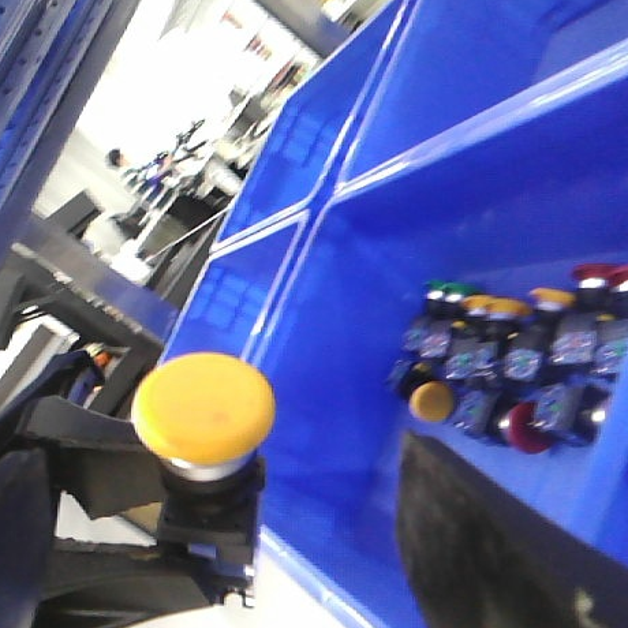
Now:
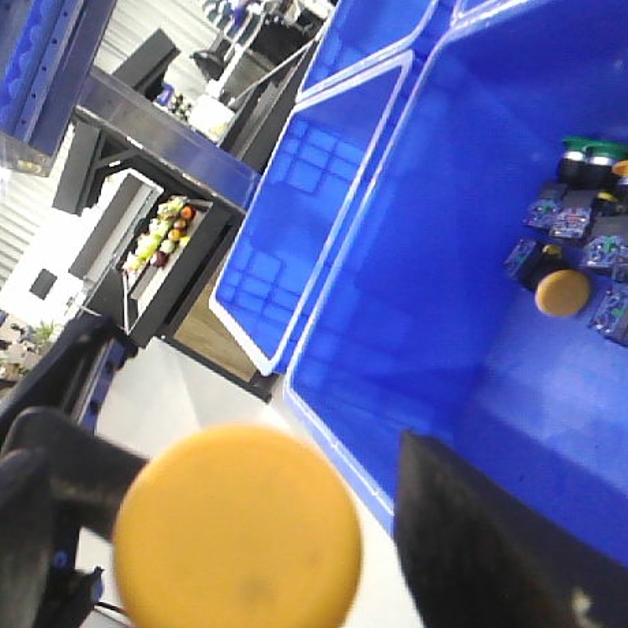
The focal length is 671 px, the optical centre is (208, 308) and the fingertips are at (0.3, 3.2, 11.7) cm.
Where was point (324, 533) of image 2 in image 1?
[255, 393]
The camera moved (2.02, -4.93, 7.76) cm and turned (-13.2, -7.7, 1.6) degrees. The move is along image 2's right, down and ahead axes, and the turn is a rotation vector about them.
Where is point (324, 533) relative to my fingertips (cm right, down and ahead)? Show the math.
Match in image 1: (255, 393)
Lens distortion: small
Without the rotation = (255, 393) rotated by (13.2, 7.7, -1.6) degrees = (347, 235)
Shift in y = 235 − 533 = -298 px
Pixels from centre = 235 − 308 = -73 px
Depth = (focal length × move down − pixels from centre × move ahead) / shift = (671 × (-4.93) − (-73) × 7.76) / (-298) = (-3308.03 − (-566.48)) / (-298) = -2741.55 / (-298) = 9.2 cm
Right of the camera = (x − centre x) × depth / focal length = (324 − 208) × 9.2 / 671 = 1.6 cm
Down from the camera = (y − centre y) × depth / focal length = (533 − 308) × 9.2 / 671 = 3.1 cm
Offset = (right, down, depth) − fingertips = (1.6, 3.1, 9.2) − (0.3, 3.2, 11.7) = (1.3, -0.1, -2.5) cm
If I closed now, would that point be between the fingertips? yes
